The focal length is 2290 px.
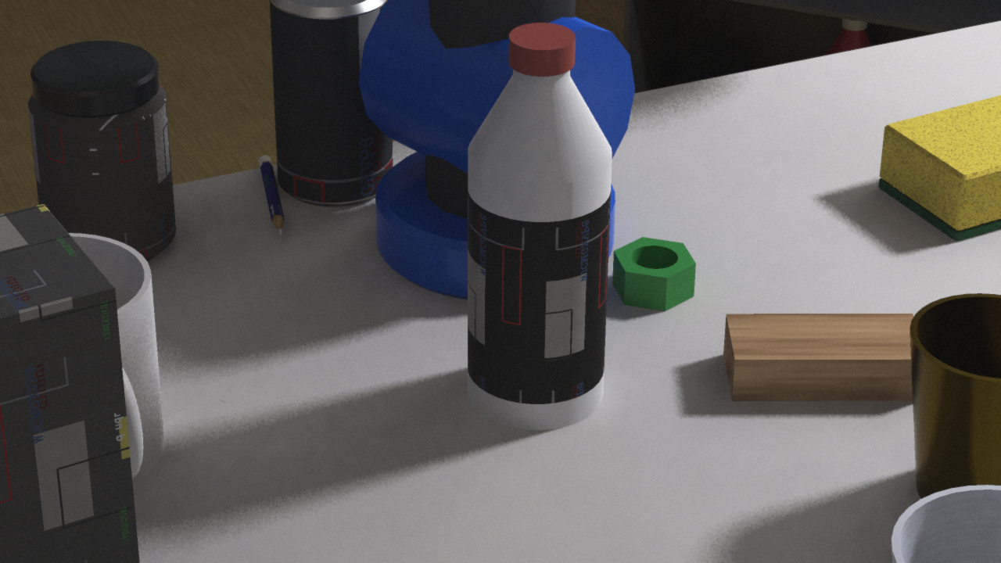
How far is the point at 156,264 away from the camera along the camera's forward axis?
123.6 centimetres

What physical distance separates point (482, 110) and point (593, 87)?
6.6 centimetres

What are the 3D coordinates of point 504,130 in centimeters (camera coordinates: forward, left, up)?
(104.0, -0.2, 6.8)

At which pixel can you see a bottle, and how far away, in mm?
(538, 243), 1051 mm

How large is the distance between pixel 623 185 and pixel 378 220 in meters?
0.16

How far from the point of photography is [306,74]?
1.25m

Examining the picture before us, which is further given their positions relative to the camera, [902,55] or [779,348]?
[902,55]

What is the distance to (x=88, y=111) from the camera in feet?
3.87

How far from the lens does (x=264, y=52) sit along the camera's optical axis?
3.11m

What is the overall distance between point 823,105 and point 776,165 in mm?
89

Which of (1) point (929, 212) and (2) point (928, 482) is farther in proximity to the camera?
(1) point (929, 212)

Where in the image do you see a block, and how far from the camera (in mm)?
[819, 356], 1117 mm

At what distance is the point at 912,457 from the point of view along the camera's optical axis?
1.09m

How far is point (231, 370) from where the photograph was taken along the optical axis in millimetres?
1147

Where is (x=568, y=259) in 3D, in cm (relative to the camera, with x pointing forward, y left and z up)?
(105.8, -3.1, 1.0)

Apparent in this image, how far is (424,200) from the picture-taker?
122.8 centimetres

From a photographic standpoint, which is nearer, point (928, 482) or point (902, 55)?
point (928, 482)

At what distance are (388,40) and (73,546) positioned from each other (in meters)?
0.41

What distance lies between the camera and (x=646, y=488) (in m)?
1.06
